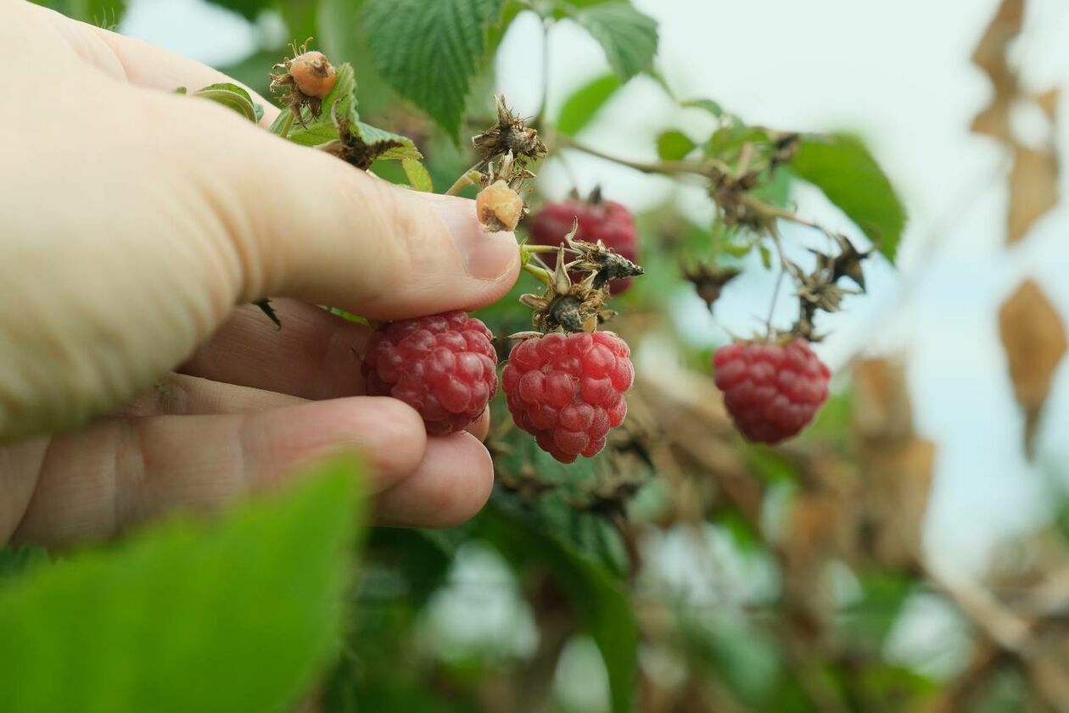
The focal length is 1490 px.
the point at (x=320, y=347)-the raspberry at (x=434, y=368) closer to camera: The raspberry at (x=434, y=368).
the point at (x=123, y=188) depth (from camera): 18.8 centimeters.
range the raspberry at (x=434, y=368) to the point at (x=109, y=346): 4.9 centimeters.
